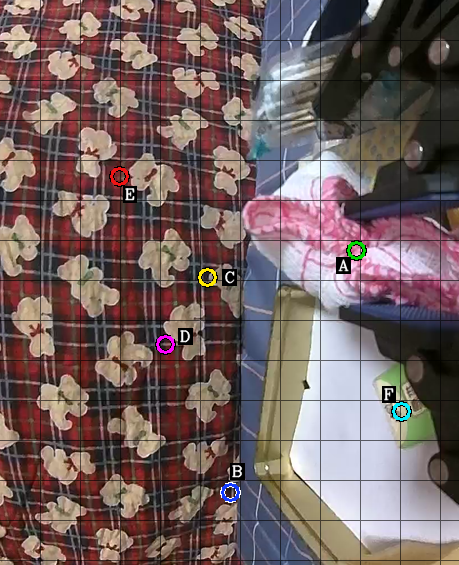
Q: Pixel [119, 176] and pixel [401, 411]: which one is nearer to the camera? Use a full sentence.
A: In this photo, of pixel [119, 176] and pixel [401, 411], the one closer to the camera is pixel [401, 411].
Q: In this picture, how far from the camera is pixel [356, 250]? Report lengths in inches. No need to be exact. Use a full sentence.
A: The distance from the camera to pixel [356, 250] comes out to 4 in.
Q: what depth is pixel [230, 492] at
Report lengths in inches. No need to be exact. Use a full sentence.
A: The distance between the lens and pixel [230, 492] is 20 in.
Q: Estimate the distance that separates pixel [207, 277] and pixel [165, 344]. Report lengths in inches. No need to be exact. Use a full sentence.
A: Measured in 3D, the distance from pixel [207, 277] to pixel [165, 344] is 4 in.
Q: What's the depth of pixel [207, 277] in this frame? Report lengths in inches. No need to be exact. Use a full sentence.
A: Pixel [207, 277] sits 19 in from the camera.
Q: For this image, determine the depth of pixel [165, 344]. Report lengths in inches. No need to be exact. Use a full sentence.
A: In this image, the depth of pixel [165, 344] is roughly 18 in.
